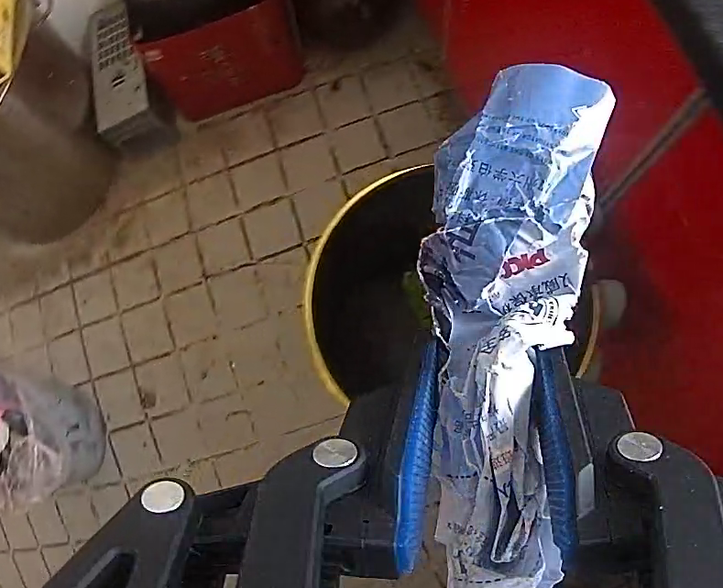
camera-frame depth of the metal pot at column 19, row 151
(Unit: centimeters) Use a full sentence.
Relative to the camera, the metal pot at column 19, row 151 sits at a depth of 78.0 cm.

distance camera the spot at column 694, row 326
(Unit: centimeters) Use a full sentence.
The spot at column 694, row 326 is at a depth of 37.3 cm.

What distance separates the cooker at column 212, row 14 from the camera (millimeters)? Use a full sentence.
Seen from the camera, the cooker at column 212, row 14 lies at a depth of 774 mm.

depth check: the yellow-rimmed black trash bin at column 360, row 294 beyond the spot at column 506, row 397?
Yes.

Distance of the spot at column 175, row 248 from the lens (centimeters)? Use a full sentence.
From where the picture was taken, the spot at column 175, row 248 is about 100.3 cm away.

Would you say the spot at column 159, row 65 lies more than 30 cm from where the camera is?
Yes.

